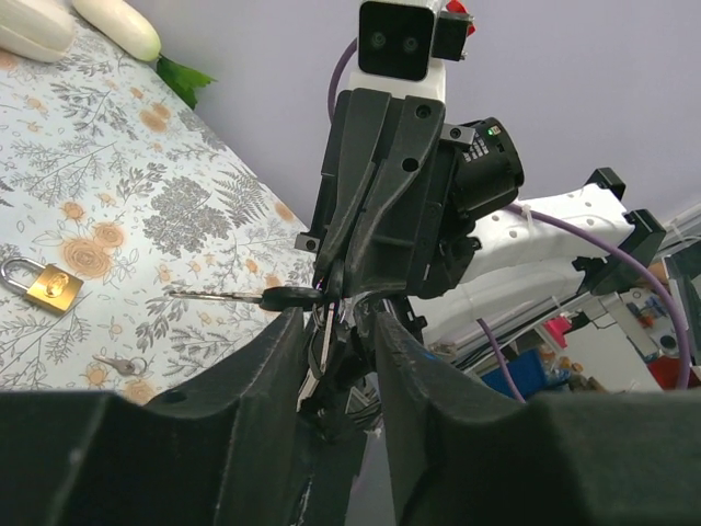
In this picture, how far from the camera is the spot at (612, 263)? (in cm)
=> 44.4cm
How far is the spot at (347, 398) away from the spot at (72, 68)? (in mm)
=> 546mm
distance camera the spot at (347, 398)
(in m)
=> 0.552m
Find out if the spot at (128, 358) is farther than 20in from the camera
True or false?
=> false
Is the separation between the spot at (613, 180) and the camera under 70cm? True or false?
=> true
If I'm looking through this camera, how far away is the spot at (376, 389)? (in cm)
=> 8.5cm
